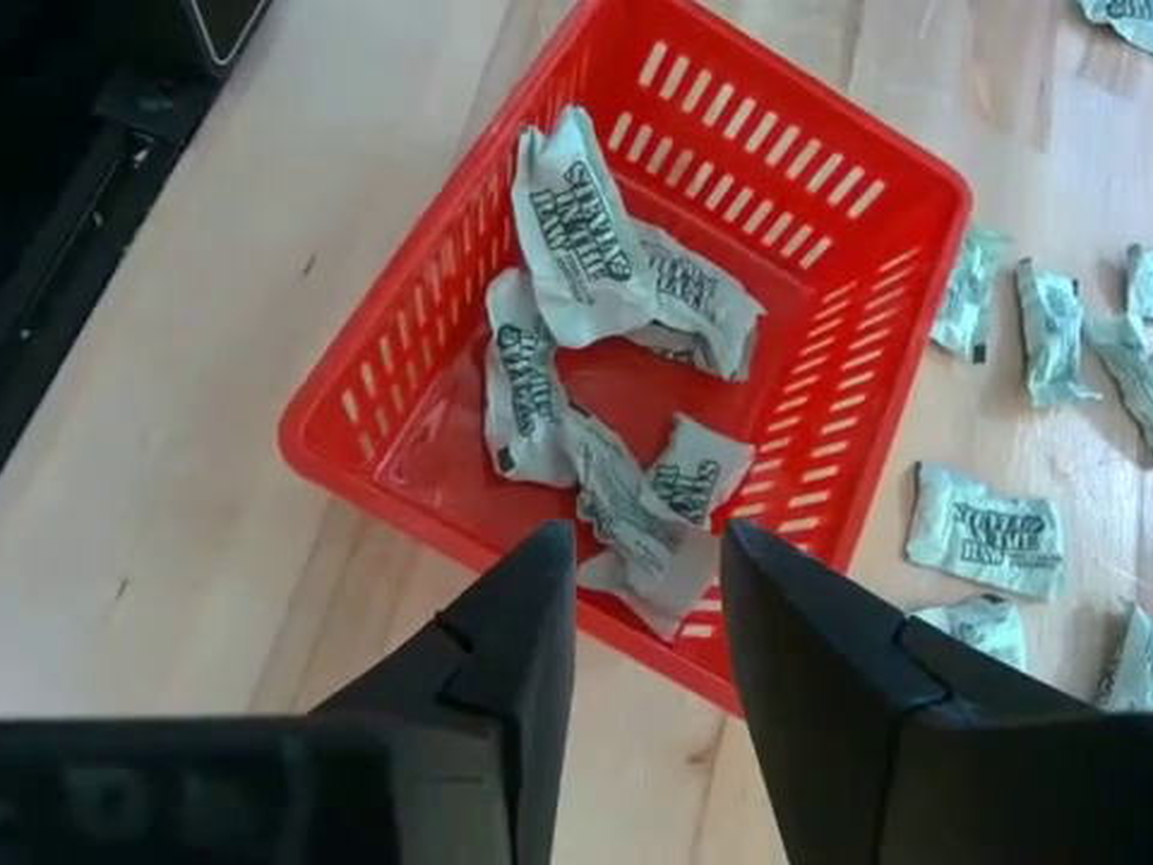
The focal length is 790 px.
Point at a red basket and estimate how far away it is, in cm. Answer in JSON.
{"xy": [784, 183], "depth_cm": 22.5}
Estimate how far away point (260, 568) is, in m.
0.19
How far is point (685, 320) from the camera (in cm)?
21.6
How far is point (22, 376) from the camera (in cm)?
18.4
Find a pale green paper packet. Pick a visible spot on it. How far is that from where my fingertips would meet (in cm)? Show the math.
Where the fingertips would meet: at (666, 562), depth ≈ 10.9 cm
Pale green paper packet: at (1046, 289), depth ≈ 27.3 cm
Ahead = object depth - fingertip depth = 27.3 - 10.9 = 16.4 cm
Right of the fingertips ≈ 14.9 cm
Down from the fingertips ≈ -6.7 cm
Total distance = sqrt(ahead^2 + right^2 + down^2) = sqrt(16.4^2 + 14.9^2 + (-6.7)^2) = 23.1 cm
